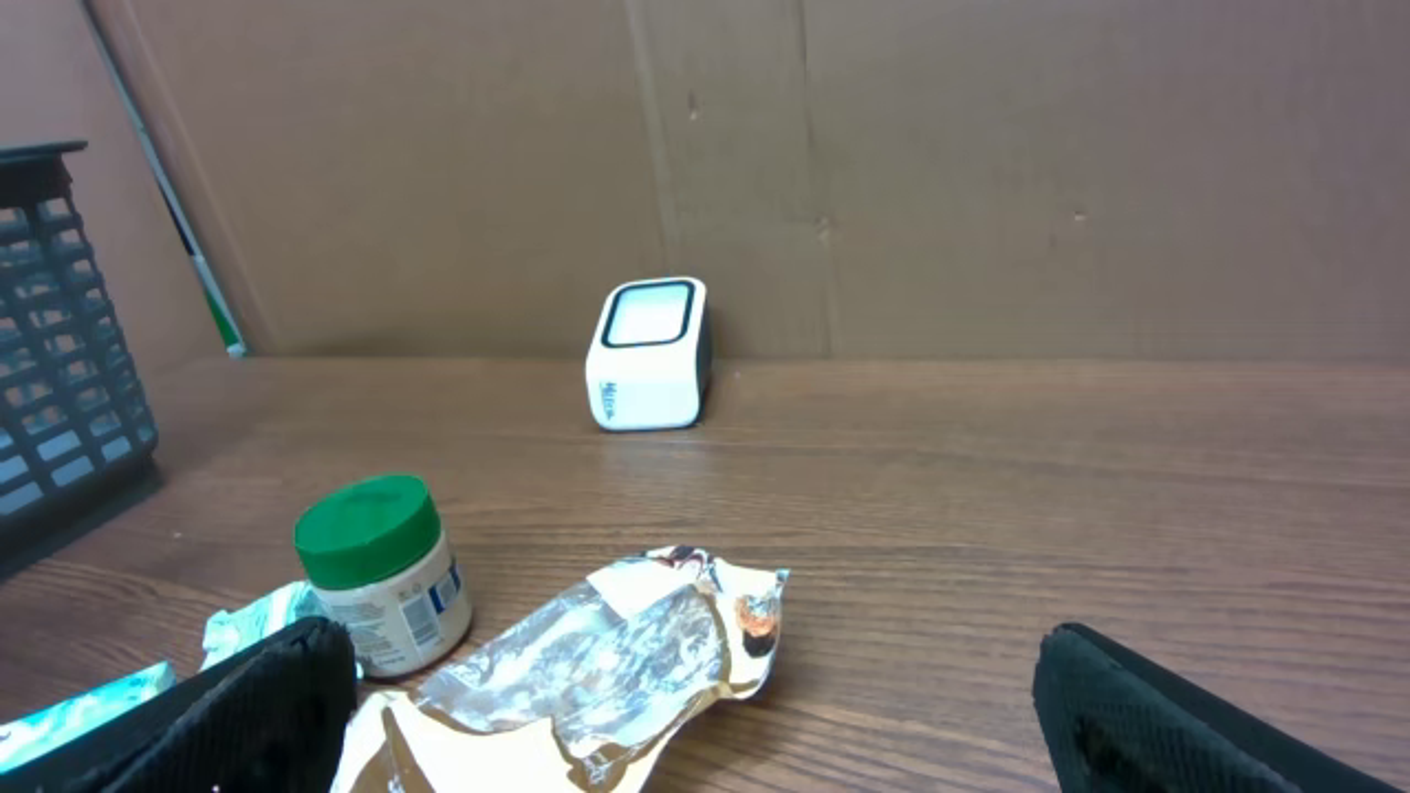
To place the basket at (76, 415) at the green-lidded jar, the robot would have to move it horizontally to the right in the image.
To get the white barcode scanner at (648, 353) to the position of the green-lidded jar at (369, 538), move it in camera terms 4 in left, 4 in down and 9 in back.
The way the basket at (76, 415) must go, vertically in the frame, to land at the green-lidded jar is down.
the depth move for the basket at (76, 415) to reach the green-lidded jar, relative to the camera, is closer
